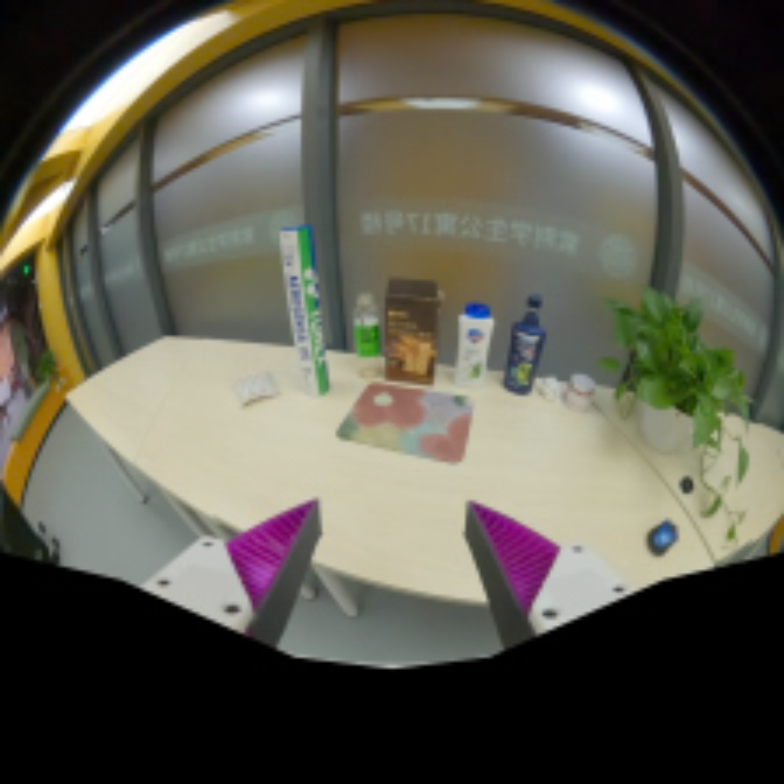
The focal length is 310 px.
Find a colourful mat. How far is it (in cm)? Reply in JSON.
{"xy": [404, 425], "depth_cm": 62.5}
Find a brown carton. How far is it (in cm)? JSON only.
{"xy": [411, 330], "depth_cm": 67.1}
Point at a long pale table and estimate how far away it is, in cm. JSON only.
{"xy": [246, 449], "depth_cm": 56.9}
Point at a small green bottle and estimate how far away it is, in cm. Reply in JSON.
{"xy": [365, 334], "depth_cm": 70.6}
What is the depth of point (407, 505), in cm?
46.8
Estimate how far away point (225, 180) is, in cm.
73.0
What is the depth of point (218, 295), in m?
1.021
